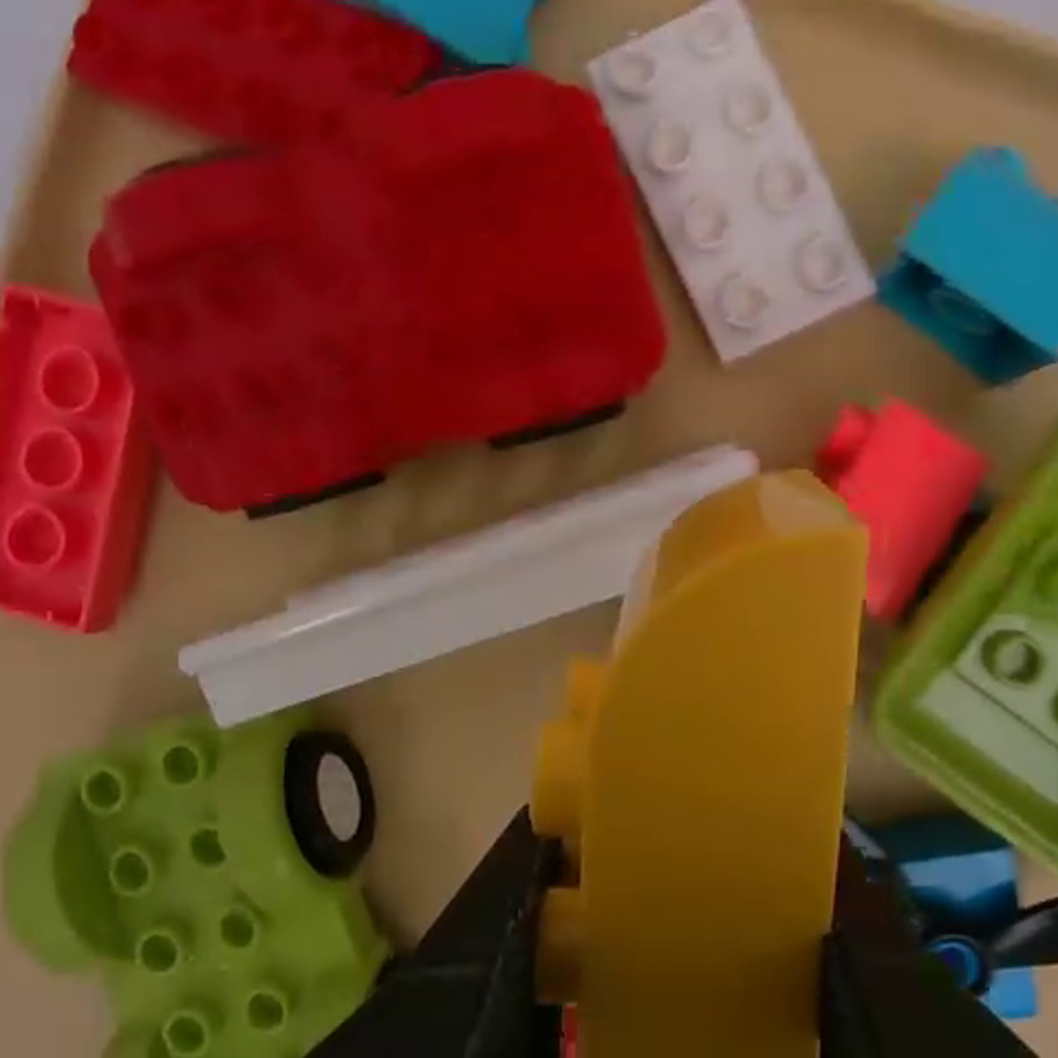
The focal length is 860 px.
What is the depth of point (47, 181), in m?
0.18
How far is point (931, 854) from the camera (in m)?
0.16
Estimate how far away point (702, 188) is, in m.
0.17
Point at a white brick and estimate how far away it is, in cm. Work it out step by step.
Position in the image: (730, 179)
Edge pixels: (651, 214), (808, 139)
Span in pixels = √((808 − 651)² + (214 − 139)²) = 174 px
Real span ≈ 3.3 cm
Depth = focal length × real span ÷ span in pixels = 860 × 3.3 ÷ 174 = 16.3 cm
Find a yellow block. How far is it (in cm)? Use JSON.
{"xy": [730, 752], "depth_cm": 6.0}
